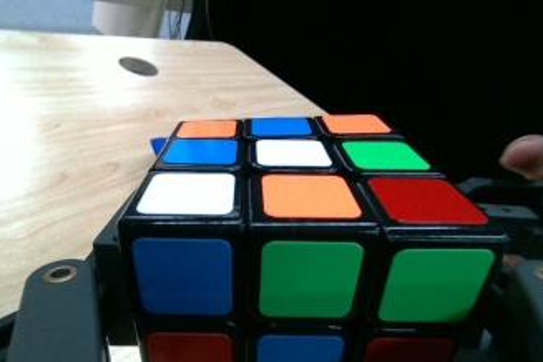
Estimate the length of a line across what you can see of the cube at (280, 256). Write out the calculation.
Physical span ≈ 6.6 cm
Edge pixels: (122, 256), (498, 256)
Apparent span = 498 − 122 = 376 px
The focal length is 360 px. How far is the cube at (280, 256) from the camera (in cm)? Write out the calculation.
Distance from the camera = focal length × physical span / apparent span = 360 × 6.6 / 376 = 6.3 cm
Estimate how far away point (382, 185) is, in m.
0.073
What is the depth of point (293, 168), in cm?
7.8
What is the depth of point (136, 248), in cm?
6.3
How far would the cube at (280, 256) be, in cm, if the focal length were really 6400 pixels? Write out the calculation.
Distance from the camera = focal length × physical span / apparent span = 6400 × 6.6 / 376 = 112.3 cm
